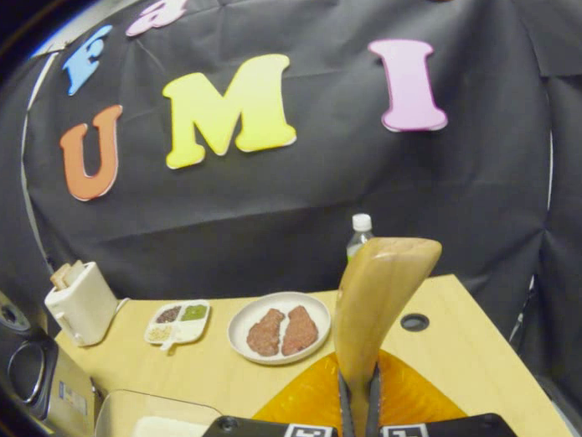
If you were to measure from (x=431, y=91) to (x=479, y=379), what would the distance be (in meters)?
0.69

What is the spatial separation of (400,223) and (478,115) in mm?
395

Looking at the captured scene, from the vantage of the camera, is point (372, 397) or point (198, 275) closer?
point (372, 397)

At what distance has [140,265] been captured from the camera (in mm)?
724

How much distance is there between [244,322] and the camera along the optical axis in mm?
494

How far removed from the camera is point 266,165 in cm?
63.4

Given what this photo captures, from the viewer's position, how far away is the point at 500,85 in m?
0.48

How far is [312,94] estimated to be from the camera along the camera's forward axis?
0.59 metres

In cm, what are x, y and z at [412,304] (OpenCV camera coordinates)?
(22.9, 18.6, 45.2)

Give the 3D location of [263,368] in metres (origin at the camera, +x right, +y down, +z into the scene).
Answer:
(-0.059, 0.274, 0.378)

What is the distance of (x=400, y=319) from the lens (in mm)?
422

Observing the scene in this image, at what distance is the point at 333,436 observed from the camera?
54mm

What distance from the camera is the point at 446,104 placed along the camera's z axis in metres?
0.53

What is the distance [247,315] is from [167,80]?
0.73m

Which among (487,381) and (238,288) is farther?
(238,288)

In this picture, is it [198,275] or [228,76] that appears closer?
[228,76]

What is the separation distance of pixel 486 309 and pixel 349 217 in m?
0.56

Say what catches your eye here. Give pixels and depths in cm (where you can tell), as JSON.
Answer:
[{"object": "wooden spoon", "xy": [381, 290], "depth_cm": 8.5}, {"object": "wooden table", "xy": [469, 358], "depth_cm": 27.9}, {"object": "small sectioned dish", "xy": [178, 319], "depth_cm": 54.2}, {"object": "cooker", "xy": [28, 366]}, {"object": "plate", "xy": [316, 340], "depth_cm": 40.7}, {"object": "bottle", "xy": [360, 231], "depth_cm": 43.1}]
